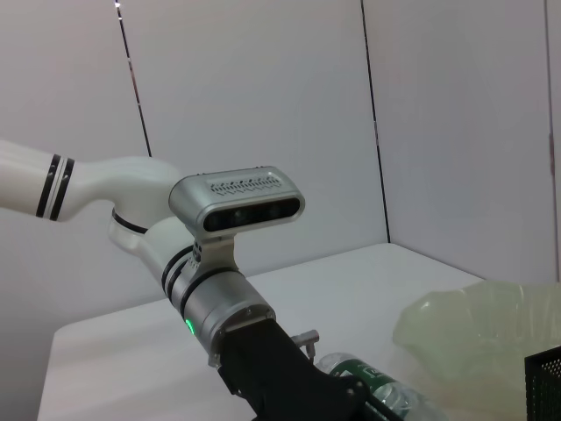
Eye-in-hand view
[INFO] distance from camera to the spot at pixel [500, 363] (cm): 54
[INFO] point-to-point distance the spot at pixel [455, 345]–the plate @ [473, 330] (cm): 3
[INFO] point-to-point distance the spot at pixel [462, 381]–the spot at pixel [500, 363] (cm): 7
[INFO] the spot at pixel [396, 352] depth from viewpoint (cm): 60
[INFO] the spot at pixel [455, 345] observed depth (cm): 56
